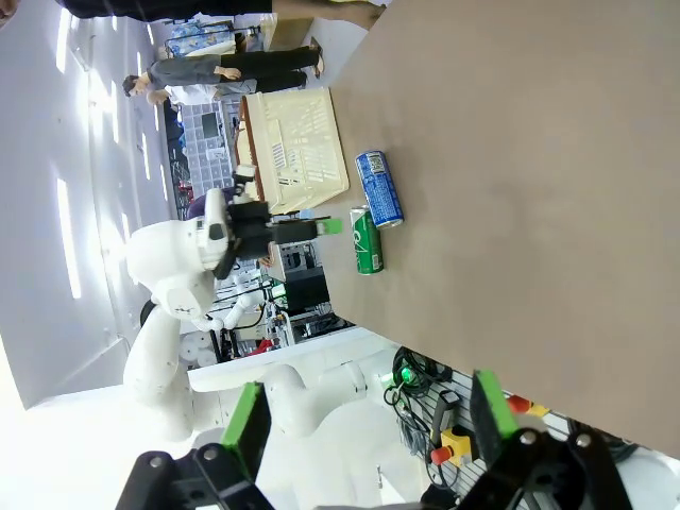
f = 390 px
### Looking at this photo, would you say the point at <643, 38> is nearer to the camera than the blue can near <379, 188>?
yes

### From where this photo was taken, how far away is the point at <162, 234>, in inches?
Roughly 21 inches.

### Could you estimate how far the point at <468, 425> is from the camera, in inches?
About 31 inches.

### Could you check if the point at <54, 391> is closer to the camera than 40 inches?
no

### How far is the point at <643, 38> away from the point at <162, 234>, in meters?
Roughly 0.63 meters in a straight line.

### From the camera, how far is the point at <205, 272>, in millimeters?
Around 575 millimeters.

